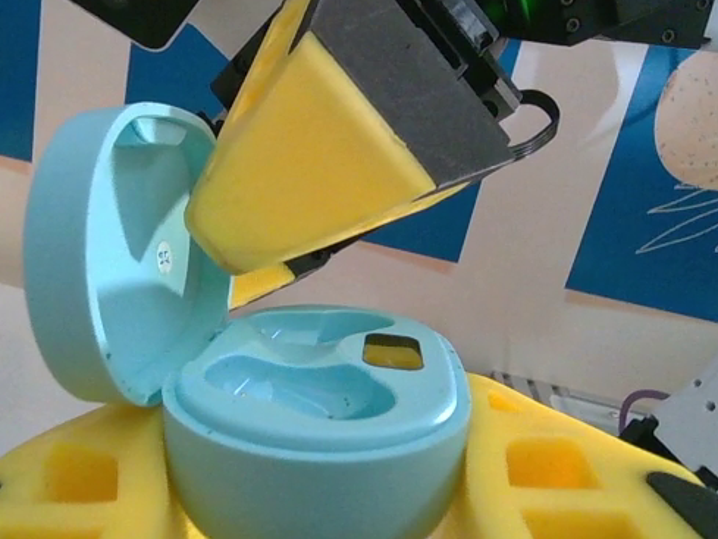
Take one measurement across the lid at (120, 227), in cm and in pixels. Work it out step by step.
Physical size ≈ 3.8 cm
Edge pixels: (106, 109), (143, 405)
Size in pixels = sqrt((143 - 106)^2 + (405 - 109)^2) = 298 px
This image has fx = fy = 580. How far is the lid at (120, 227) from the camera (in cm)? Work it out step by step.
Distance = focal length * physical size / size in pixels = 580 * 3.8 / 298 = 7.4 cm
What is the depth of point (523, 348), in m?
0.684
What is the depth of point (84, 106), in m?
0.674
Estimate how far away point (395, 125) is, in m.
0.099
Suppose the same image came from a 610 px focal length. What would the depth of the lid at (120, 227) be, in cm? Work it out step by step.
Distance = focal length * physical size / size in pixels = 610 * 3.8 / 298 = 7.8 cm
